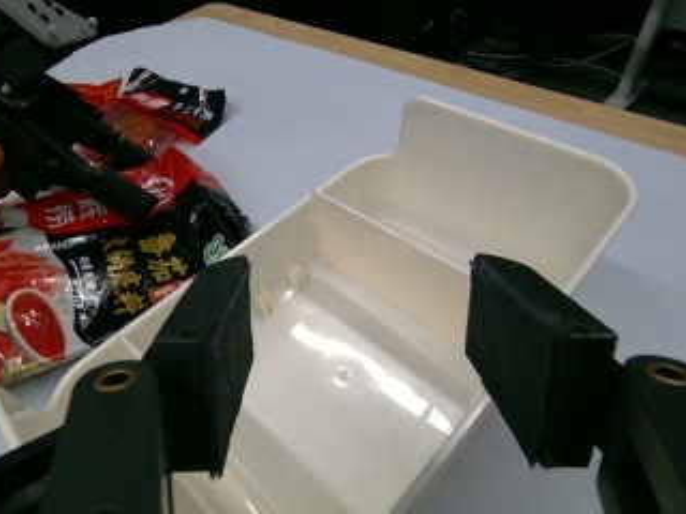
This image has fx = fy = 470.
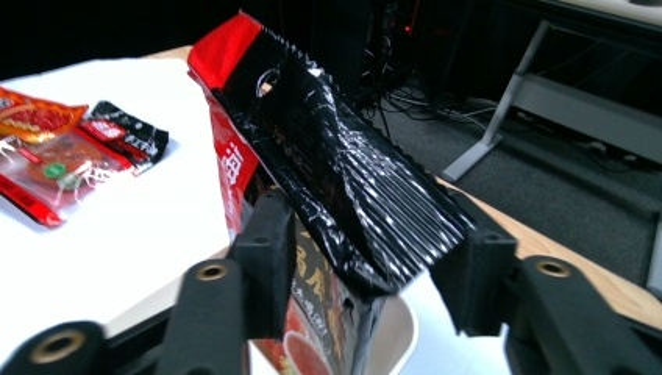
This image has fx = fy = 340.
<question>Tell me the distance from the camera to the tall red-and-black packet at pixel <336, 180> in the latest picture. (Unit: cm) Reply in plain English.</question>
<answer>Close to 9 cm.</answer>
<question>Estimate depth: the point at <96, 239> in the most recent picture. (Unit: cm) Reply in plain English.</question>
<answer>That's 30 cm.</answer>
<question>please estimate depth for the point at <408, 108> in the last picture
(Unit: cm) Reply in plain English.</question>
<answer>About 189 cm.</answer>
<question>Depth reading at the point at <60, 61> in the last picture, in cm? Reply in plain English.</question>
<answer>Close to 107 cm.</answer>
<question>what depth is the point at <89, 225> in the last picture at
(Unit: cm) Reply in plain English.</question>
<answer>It's about 31 cm away.</answer>
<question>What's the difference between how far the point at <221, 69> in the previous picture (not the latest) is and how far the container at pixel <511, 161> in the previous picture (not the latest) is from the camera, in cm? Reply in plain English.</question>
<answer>The point at <221, 69> in the previous picture (not the latest) is farther by 25 cm.</answer>
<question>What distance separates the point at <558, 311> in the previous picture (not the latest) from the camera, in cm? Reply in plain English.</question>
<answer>The depth is 8 cm.</answer>
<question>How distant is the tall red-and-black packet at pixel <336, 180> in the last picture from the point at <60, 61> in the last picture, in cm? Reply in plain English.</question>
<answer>Close to 136 cm.</answer>
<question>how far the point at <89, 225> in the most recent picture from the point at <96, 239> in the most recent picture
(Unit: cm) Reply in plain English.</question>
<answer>2 cm or so.</answer>
